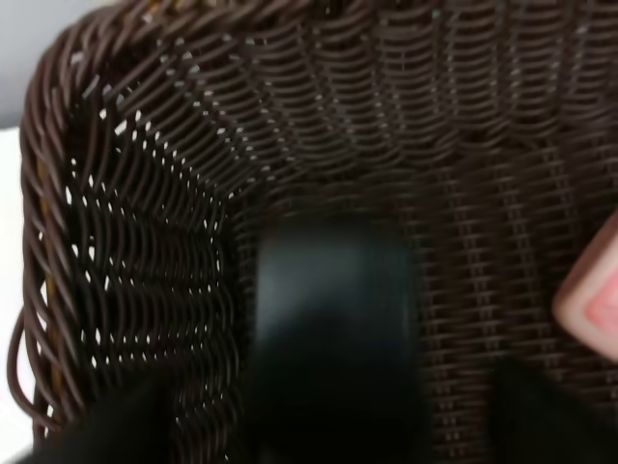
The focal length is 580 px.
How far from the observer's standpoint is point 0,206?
27.0 cm

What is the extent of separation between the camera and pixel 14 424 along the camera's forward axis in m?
0.251

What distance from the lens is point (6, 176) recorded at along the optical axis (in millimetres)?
273

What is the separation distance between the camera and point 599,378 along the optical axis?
0.763 feet
